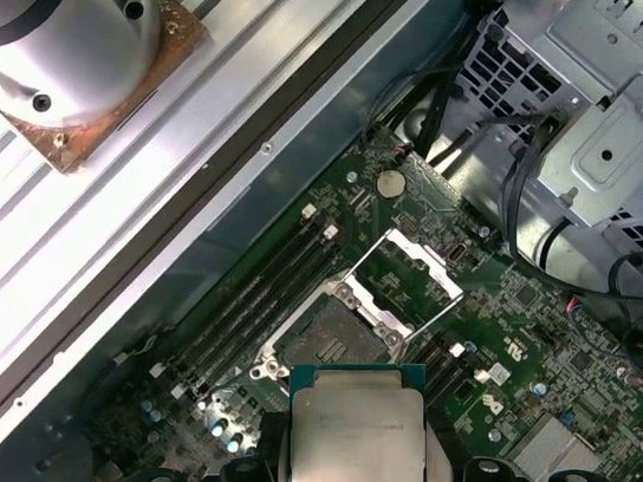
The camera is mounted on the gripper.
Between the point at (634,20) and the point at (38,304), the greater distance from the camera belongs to the point at (38,304).
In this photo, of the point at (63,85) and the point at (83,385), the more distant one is the point at (63,85).
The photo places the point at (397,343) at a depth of 32.0 cm.
